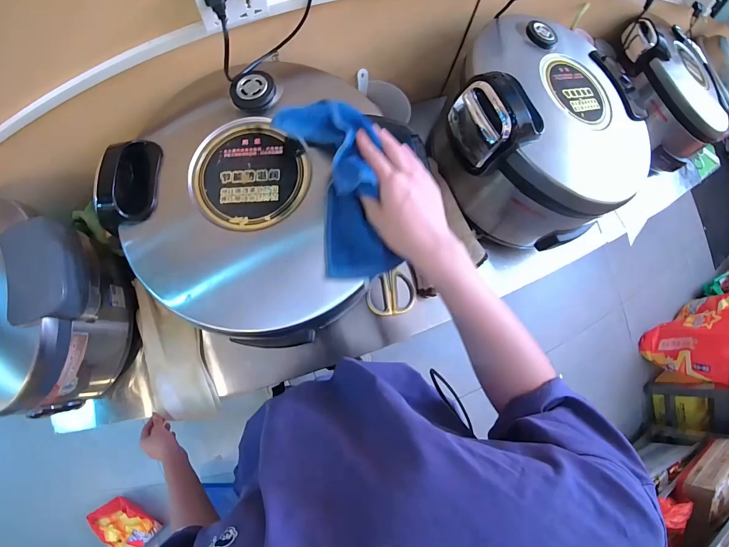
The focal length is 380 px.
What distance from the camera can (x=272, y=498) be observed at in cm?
25.5

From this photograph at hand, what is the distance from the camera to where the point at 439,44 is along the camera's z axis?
26.13 inches

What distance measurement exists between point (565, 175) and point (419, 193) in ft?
1.21

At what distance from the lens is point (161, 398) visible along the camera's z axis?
65.0 centimetres

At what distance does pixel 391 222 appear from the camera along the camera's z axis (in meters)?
0.40

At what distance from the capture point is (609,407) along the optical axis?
5.001 ft

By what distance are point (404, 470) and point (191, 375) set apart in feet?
1.86

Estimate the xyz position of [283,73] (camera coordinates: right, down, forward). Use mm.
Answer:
(-115, -309, 513)

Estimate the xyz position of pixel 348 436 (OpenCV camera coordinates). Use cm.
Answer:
(-1.1, 15.4, 33.4)

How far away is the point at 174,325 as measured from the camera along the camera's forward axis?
67.5cm

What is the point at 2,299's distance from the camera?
0.35 m

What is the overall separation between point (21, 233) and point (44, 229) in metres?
0.04

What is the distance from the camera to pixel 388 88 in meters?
0.69

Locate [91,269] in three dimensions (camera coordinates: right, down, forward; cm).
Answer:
(-42.1, -0.1, 47.5)

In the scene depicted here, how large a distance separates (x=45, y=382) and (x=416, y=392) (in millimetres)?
553

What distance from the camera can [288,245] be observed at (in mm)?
719
